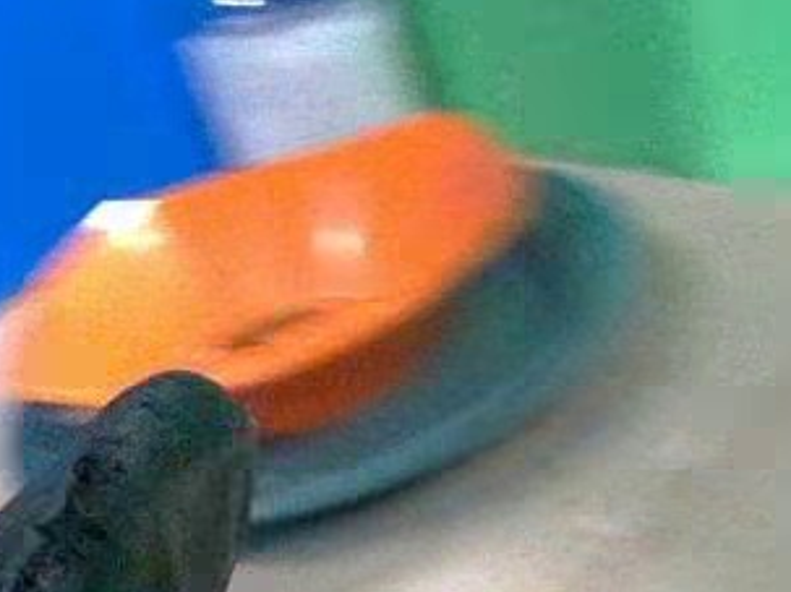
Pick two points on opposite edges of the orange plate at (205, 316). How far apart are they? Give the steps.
Real size ≈ 16.6 cm
Edges: (8, 370), (519, 231)
Apparent size = sqrt((519 - 8)^2 + (370 - 231)^2) = 530 px
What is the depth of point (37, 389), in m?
0.321
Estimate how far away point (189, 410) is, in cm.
8.6
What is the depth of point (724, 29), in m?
0.411
